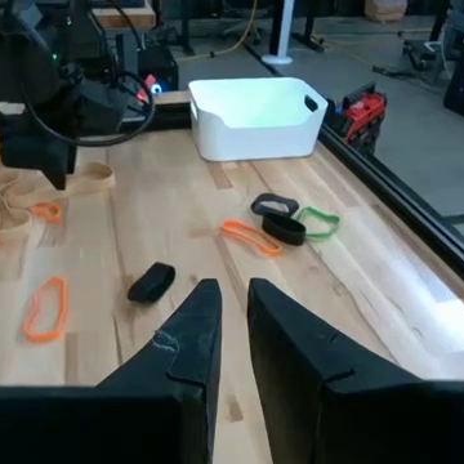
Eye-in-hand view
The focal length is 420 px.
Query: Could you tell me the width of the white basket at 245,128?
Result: Best guess: 8 in.
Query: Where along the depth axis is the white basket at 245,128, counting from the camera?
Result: The depth is 24 in.
